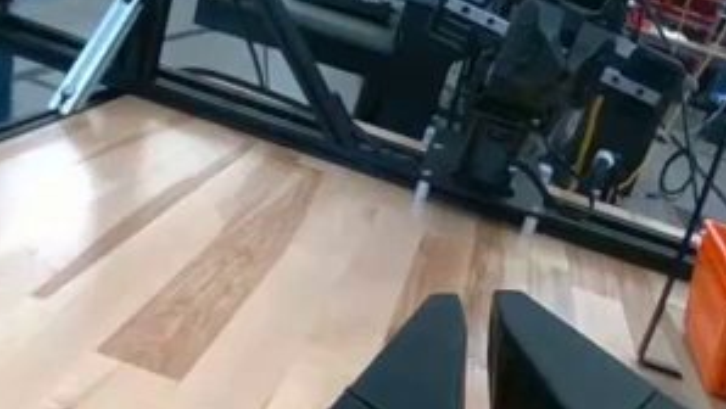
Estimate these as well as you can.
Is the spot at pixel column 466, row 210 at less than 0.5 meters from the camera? no
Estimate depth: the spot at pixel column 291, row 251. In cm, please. 57.9 centimeters
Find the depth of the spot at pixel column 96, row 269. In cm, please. 48.5 centimeters
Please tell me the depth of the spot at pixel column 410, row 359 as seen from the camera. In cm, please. 8.3 centimeters
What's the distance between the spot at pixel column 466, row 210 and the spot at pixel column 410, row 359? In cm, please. 69.7 centimeters
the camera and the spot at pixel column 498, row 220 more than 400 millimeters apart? yes
